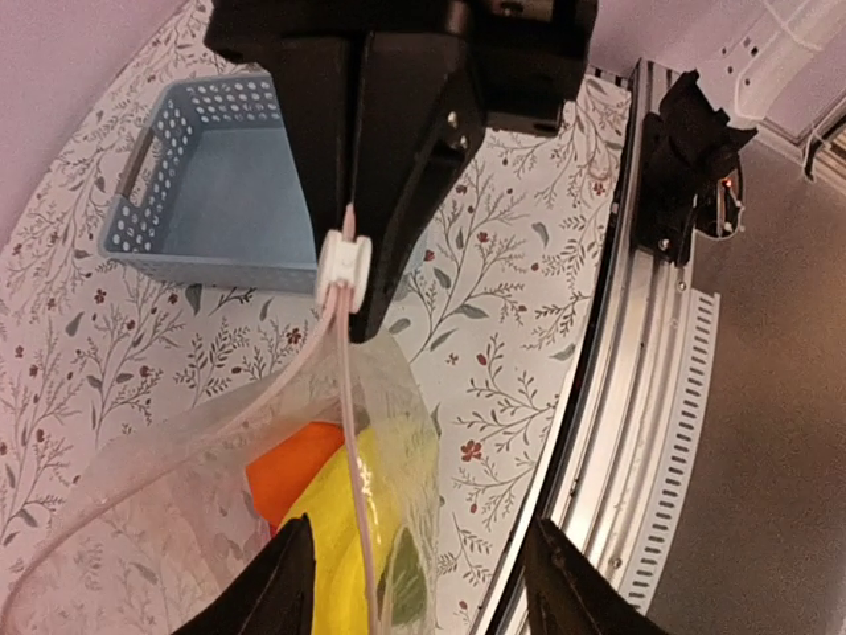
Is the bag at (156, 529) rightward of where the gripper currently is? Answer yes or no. no
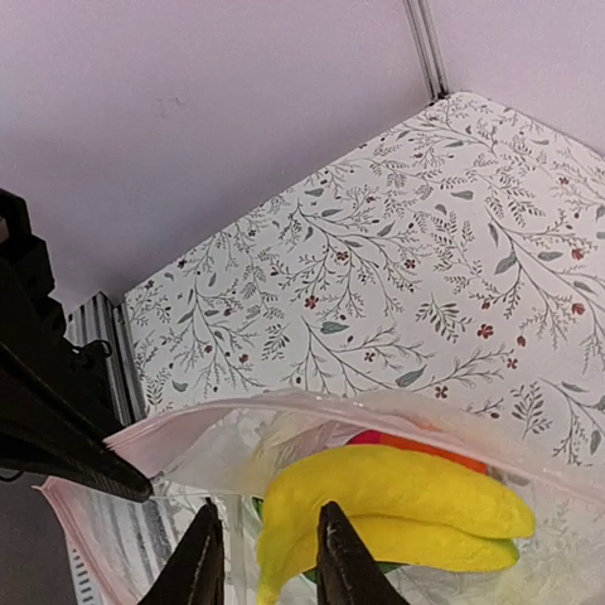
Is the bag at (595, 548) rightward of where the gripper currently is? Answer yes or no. yes
